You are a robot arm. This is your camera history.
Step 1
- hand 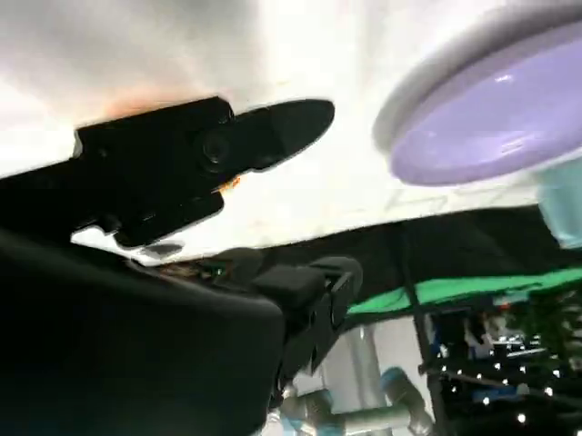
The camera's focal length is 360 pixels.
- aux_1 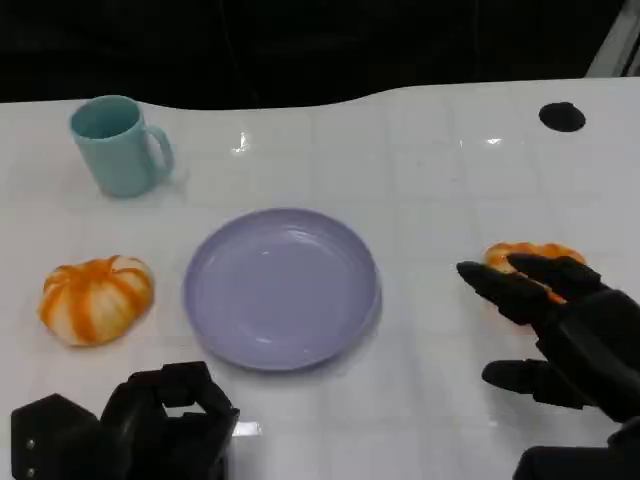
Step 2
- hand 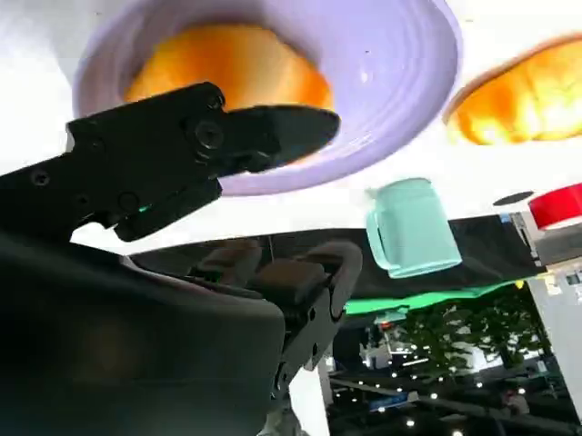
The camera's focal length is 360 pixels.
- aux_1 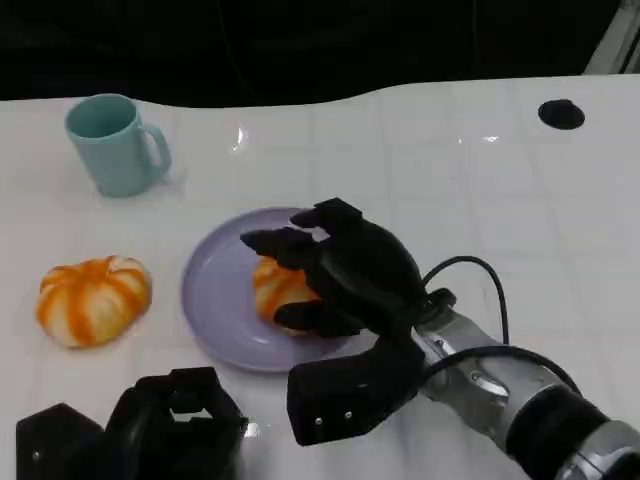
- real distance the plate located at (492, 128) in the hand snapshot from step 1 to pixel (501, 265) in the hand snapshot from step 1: 696 mm
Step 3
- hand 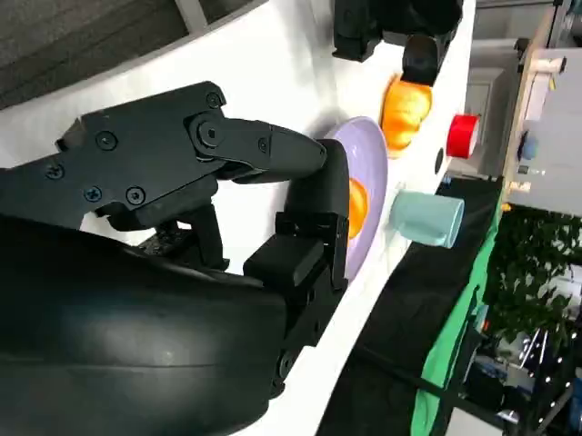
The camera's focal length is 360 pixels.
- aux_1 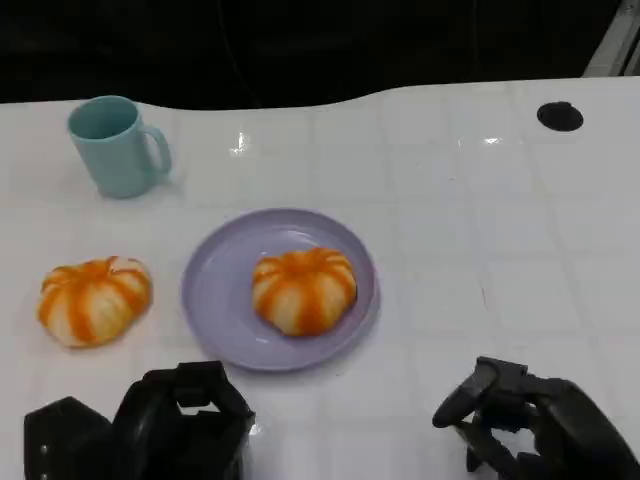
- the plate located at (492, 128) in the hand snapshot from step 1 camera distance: 307 mm
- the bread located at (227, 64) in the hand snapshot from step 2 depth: 149 mm
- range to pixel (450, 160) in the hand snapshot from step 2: 355 mm
